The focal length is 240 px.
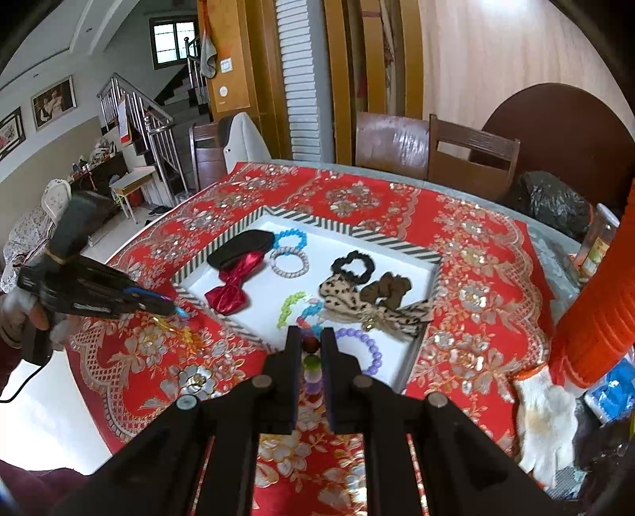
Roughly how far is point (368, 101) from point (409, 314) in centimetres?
105.3

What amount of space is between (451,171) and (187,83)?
4.372 meters

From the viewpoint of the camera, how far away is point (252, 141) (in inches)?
39.43

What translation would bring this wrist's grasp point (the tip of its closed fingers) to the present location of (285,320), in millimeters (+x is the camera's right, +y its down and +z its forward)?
(-27, 23, 168)

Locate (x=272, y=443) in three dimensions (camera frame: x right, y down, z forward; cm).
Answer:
(-3.3, 16.5, 19.0)

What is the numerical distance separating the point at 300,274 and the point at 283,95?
3.860 feet

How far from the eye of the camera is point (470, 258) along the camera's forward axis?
351 millimetres

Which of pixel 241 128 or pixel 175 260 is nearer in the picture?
pixel 175 260

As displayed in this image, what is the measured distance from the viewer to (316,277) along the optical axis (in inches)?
13.65

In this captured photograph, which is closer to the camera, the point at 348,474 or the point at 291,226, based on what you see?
the point at 348,474

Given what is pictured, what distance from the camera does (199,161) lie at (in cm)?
116.4

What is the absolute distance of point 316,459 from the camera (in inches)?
6.91

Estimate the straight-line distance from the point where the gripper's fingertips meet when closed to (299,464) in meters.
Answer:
0.148

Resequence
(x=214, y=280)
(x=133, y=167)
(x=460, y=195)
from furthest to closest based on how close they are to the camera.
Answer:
(x=133, y=167) > (x=460, y=195) > (x=214, y=280)

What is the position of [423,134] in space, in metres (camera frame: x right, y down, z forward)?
(0.478, -0.560, 0.794)

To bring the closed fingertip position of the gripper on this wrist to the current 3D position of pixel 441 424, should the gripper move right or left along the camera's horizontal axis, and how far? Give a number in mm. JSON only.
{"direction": "right", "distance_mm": 38}

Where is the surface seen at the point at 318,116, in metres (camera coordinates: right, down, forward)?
(0.063, -0.802, 1.067)

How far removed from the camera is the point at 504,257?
34.5 cm

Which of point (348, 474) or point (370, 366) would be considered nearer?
point (348, 474)

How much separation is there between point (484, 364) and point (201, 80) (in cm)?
427.2

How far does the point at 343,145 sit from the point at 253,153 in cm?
45.5

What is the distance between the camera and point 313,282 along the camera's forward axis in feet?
1.120

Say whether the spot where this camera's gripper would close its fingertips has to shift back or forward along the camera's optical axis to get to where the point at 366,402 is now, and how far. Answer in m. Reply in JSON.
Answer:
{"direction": "back", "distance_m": 0.059}

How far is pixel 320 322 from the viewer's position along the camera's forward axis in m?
0.290

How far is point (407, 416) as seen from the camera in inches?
2.48

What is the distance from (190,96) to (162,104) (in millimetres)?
855

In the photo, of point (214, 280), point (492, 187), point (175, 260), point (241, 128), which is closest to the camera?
point (214, 280)
